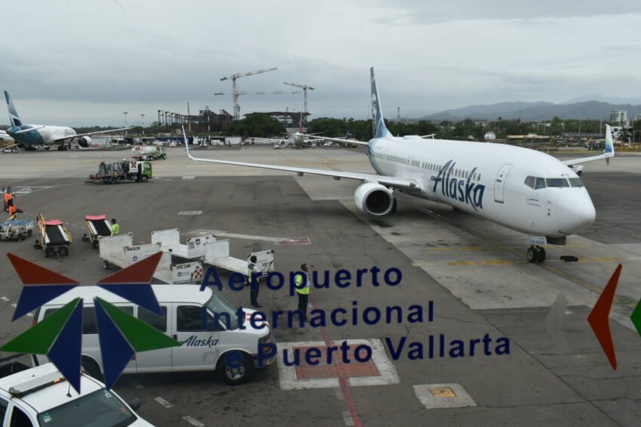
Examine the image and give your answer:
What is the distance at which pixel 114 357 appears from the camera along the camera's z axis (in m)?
4.93

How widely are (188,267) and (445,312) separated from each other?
841 centimetres

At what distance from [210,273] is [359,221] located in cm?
2373

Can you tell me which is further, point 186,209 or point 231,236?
point 186,209

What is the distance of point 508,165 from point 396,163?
47.3 feet

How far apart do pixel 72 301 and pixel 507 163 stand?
20.0 metres

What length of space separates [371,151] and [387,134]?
15.9 ft

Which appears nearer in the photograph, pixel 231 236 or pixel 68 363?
pixel 68 363

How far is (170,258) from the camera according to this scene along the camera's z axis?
62.9ft

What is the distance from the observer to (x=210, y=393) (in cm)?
1137

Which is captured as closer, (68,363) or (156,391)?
(68,363)

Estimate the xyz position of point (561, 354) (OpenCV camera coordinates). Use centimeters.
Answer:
(618, 363, 1328)

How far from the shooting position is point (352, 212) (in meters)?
34.8

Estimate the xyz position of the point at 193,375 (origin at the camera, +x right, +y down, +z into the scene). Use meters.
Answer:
(-2.99, 3.81, 12.17)

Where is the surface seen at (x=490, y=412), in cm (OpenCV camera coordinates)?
(346, 405, 1052)

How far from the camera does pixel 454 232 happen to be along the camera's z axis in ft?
91.1

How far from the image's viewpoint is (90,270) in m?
21.0

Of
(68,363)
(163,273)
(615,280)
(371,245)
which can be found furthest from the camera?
(371,245)

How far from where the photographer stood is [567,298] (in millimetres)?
17099

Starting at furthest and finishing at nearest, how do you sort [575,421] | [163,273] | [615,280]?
[163,273], [575,421], [615,280]

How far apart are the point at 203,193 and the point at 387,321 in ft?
107

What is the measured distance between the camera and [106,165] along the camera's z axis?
53.5 m

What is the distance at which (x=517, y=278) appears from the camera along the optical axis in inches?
765
